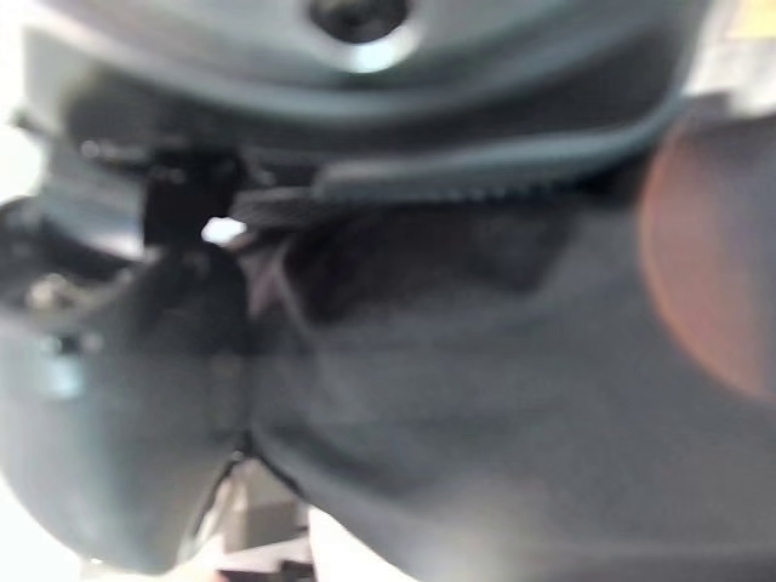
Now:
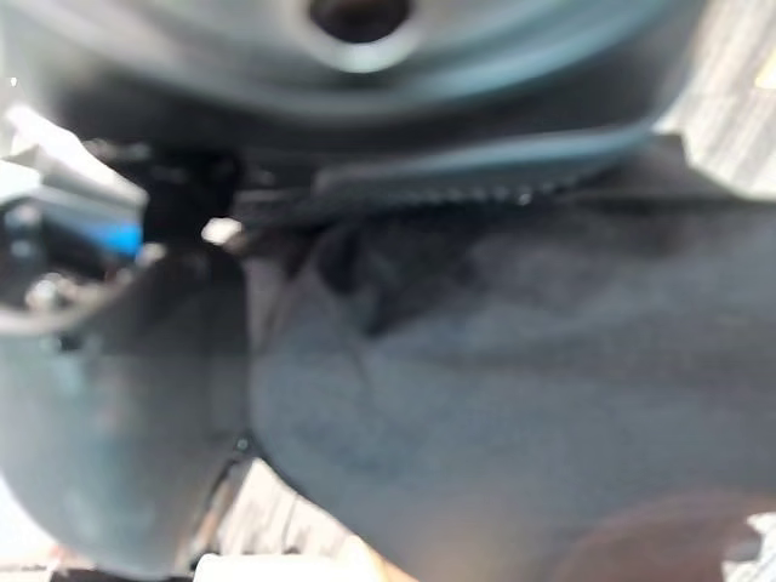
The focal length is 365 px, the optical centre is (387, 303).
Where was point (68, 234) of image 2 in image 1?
on the gripper
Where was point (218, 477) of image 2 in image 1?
on the gripper
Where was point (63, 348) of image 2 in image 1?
on the gripper
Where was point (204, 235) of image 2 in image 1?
on the gripper
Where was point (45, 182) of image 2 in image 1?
moved
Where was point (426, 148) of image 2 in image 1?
on the gripper
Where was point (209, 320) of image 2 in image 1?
on the gripper
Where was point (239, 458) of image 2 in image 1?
on the gripper
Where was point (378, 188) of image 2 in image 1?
on the gripper
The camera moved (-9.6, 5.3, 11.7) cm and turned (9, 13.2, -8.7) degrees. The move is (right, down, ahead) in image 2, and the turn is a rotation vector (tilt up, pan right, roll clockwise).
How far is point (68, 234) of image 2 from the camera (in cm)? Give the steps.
Same point in image 1: it moves with the camera, so can't triangulate
Depth ≈ 5.4 cm
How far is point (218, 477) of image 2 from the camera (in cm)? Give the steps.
Same point in image 1: it moves with the camera, so can't triangulate
Depth ≈ 7.8 cm
